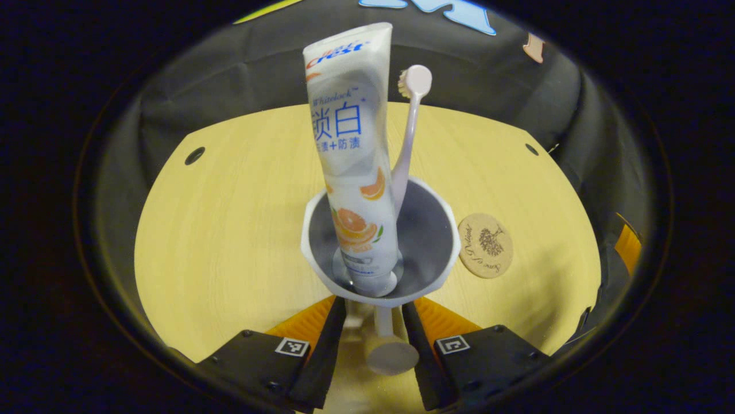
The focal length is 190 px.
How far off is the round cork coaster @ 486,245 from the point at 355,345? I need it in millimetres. 207mm.
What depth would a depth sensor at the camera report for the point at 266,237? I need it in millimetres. 185mm.
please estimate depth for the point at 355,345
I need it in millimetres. 130mm.
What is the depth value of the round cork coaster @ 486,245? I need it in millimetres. 205mm.
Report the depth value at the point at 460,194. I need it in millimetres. 245mm.
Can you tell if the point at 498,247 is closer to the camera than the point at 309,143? Yes.
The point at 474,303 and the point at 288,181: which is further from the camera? The point at 288,181.
